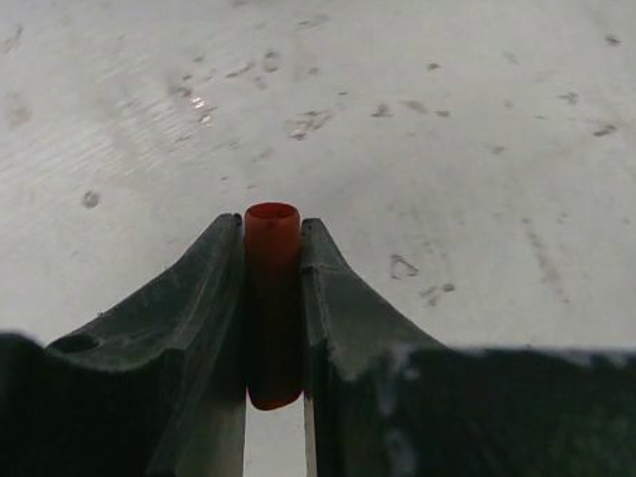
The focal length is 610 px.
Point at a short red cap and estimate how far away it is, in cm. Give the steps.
Pixel: (273, 307)
Edges: (272, 203), (277, 406)
Span in pixels = √((277 − 272)² + (406 − 203)²) = 203 px
Physical span ≈ 4.1 cm
Distance = focal length × physical span ÷ span in pixels = 610 × 4.1 ÷ 203 = 12.3 cm
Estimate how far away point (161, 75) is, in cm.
26.8
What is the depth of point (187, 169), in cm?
26.9
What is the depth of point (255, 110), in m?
0.274
